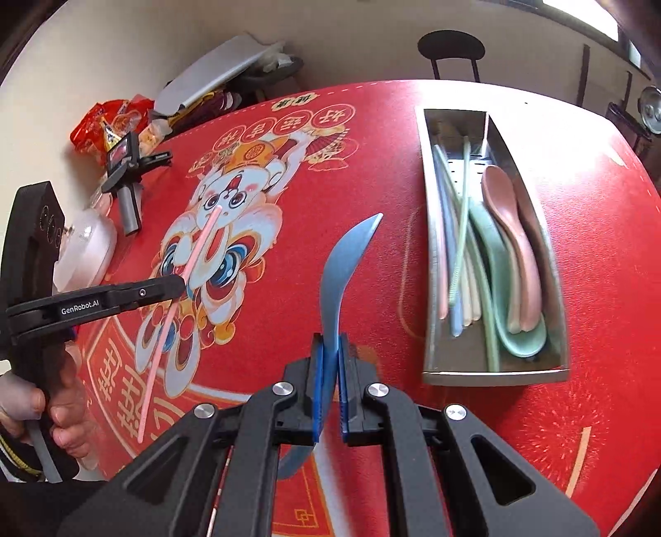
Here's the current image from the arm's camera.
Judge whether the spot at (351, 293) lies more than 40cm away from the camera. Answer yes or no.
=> No.
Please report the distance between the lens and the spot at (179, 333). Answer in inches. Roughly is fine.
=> 9in.
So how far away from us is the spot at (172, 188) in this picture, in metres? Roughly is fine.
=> 0.41m.
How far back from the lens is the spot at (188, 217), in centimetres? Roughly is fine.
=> 33cm.
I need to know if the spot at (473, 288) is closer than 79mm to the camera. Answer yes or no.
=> No.
